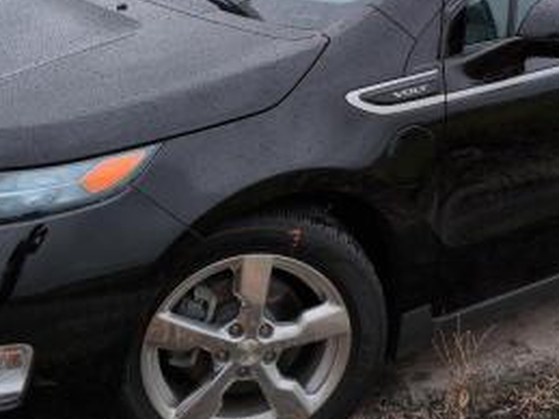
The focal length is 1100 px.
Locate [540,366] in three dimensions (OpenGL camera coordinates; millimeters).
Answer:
(815, -488, -3439)

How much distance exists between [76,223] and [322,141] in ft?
2.05

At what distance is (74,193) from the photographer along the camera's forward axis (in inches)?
92.8

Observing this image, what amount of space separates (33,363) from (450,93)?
4.02 ft

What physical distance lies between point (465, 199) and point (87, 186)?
1.07 metres

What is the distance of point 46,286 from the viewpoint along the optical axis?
2.33 meters

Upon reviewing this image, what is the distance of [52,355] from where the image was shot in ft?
7.86

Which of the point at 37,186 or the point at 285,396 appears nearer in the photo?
the point at 37,186

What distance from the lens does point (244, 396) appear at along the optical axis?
290 centimetres

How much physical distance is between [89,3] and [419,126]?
3.17ft

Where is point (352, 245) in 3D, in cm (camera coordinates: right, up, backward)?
(18, -9, -276)

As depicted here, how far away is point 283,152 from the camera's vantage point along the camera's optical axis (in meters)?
2.55

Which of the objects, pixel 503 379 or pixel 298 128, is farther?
pixel 503 379

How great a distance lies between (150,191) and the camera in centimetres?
239

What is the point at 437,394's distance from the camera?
3.24 meters

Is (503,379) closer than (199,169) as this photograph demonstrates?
No

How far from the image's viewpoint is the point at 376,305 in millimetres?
2844

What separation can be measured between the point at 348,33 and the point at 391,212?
0.46 m

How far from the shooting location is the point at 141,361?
2.57 metres

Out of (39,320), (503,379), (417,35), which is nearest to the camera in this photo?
(39,320)

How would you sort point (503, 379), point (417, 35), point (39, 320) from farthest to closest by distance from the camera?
point (503, 379) → point (417, 35) → point (39, 320)

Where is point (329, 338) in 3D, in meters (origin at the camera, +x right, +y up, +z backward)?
(0.13, -0.33, -2.82)

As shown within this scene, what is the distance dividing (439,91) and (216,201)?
0.71 meters
